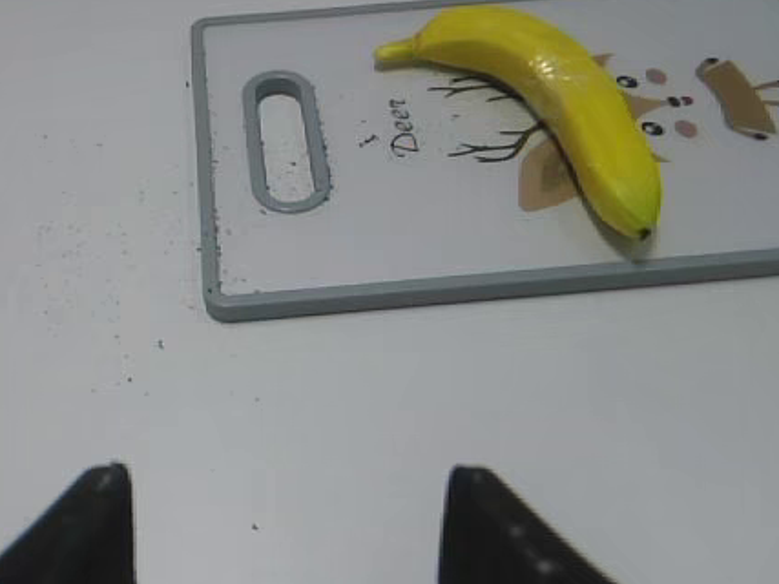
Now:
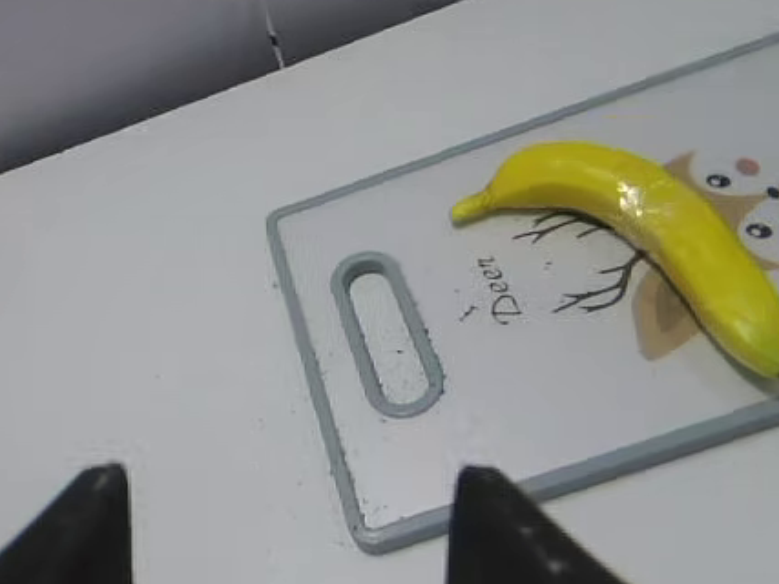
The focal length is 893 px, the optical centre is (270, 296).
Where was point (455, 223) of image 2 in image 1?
[377, 65]
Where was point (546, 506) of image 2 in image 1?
[396, 313]
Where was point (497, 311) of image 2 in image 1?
[396, 144]
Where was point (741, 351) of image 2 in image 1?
[610, 210]
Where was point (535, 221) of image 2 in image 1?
[452, 80]
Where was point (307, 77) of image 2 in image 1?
out of view
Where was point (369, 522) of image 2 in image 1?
[224, 290]
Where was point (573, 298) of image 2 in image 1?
[470, 148]
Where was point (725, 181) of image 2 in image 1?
[632, 83]
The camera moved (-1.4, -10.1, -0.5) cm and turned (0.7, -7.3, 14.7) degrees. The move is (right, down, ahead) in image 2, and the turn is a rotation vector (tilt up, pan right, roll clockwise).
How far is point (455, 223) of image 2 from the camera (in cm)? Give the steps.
Match in image 1: (377, 65)
Lens distortion: small
Without the rotation = (377, 65) rotated by (-0.7, 7.3, -14.7) degrees = (430, 38)
Shift in y = 38 - 223 = -185 px
Pixels from centre = 38 - 296 = -258 px
Depth = (focal length * move down - pixels from centre * move ahead) / shift = (893 * (-10.1) - (-258) * (-0.5)) / (-185) = (-9019.3 - 129) / (-185) = -9148.3 / (-185) = 49.5 cm
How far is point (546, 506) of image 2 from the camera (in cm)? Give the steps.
Match in image 1: (396, 313)
Lens distortion: small
Without the rotation = (396, 313) rotated by (-0.7, 7.3, -14.7) degrees = (515, 276)
Shift in y = 276 - 506 = -230 px
Pixels from centre = 276 - 296 = -20 px
Depth = (focal length * move down - pixels from centre * move ahead) / shift = (893 * (-10.1) - (-20) * (-0.5)) / (-230) = (-9019.3 - 10) / (-230) = -9029.3 / (-230) = 39.3 cm
